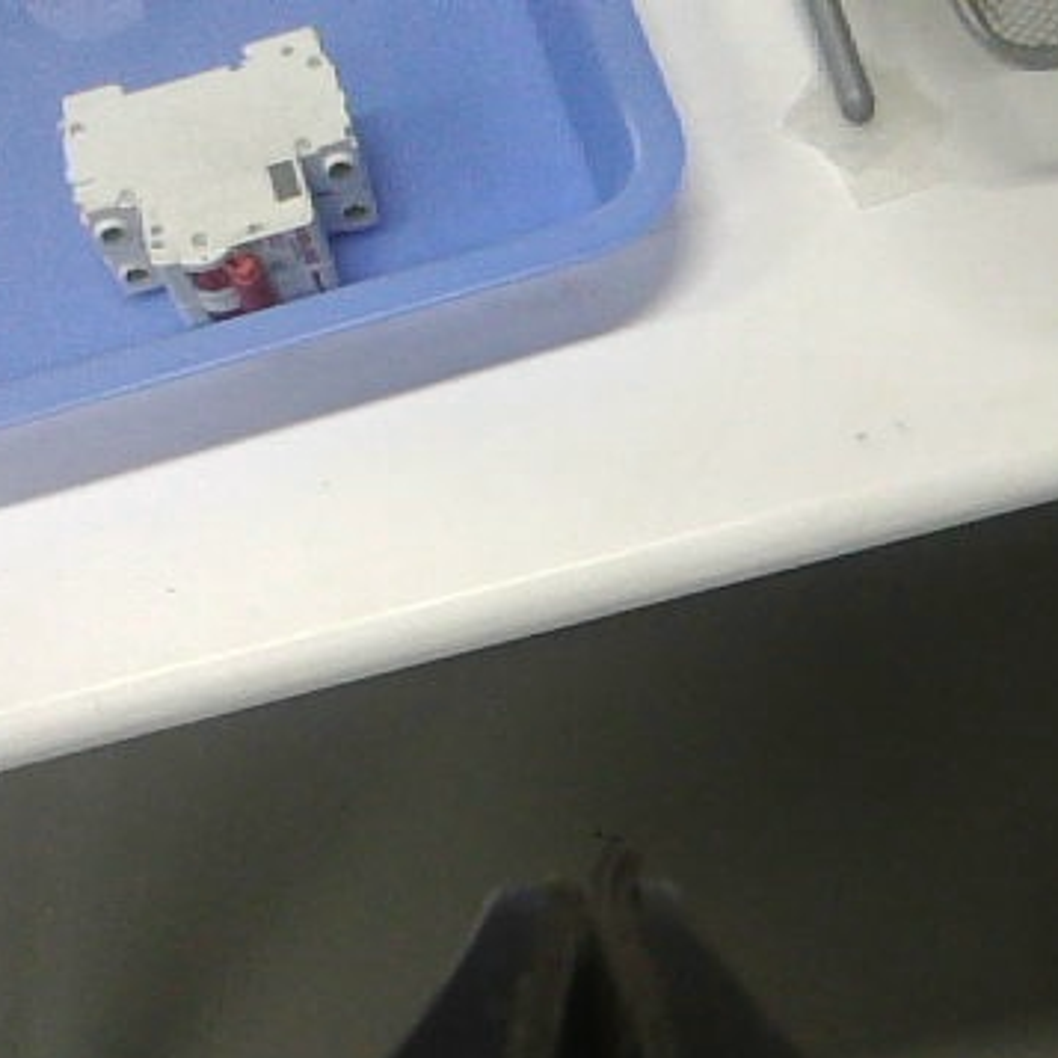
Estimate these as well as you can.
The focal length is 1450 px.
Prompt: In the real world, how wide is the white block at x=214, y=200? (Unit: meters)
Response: 0.074

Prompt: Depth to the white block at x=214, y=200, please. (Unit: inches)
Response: 15.0

